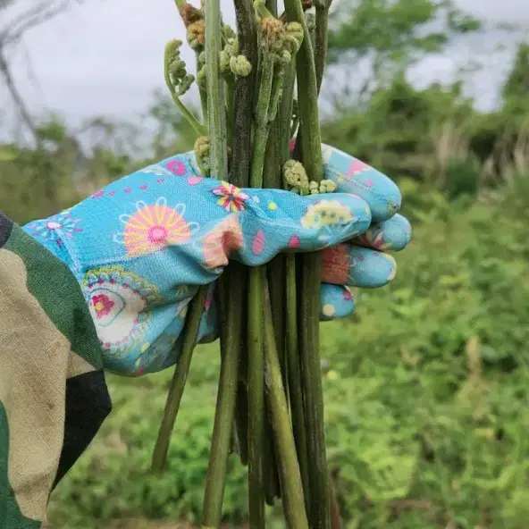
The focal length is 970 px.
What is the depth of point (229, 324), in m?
0.457
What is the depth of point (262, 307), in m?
0.454
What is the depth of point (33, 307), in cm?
39.0
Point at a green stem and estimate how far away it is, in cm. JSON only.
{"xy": [256, 399], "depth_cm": 45.6}
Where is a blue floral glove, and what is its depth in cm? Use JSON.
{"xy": [198, 241], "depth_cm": 44.2}
